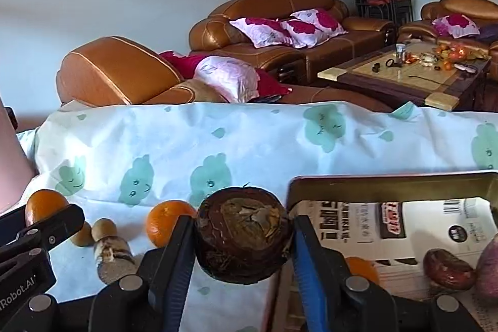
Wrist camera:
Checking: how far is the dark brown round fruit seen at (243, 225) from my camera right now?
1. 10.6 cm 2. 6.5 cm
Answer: 1. 10.6 cm
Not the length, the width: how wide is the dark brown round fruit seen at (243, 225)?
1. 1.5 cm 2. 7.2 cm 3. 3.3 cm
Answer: 3. 3.3 cm
